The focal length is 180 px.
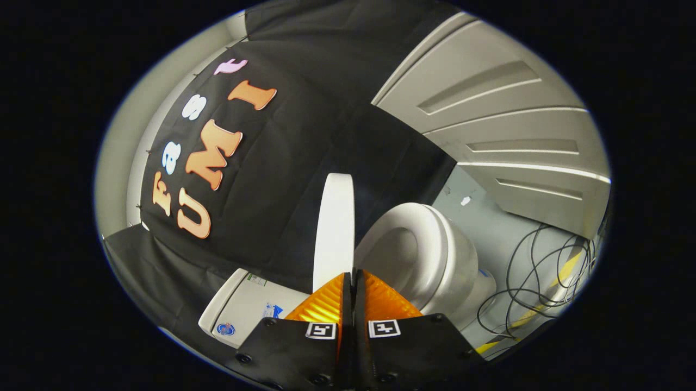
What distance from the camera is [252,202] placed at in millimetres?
898

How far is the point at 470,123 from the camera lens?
0.671 ft

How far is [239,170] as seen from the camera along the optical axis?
2.759 feet

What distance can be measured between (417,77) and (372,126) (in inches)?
30.70

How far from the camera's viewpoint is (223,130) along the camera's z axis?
761mm

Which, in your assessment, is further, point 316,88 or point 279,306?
point 316,88

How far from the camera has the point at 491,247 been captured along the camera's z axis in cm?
48.9

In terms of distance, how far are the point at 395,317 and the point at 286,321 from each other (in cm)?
5.9

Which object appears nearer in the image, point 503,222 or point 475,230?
point 503,222

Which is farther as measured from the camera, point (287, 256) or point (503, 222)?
point (287, 256)

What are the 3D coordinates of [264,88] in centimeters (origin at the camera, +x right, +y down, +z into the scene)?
(-53.3, -78.1, 74.2)

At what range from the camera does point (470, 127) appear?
21.4cm

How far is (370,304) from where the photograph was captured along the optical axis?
94 mm

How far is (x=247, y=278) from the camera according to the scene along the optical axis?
48.0 cm

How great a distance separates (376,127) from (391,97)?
69.0 centimetres

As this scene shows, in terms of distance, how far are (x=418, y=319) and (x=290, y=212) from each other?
0.957 metres

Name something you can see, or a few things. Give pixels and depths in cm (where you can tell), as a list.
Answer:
- seat ring (422,243)
- rounded ceramic bowl (457,271)
- boxy cistern (244,309): 33.8 cm
- pale floor (489,228): 54.1 cm
- grey panelled door (505,125)

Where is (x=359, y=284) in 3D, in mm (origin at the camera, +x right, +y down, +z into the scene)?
(4, 69, 118)
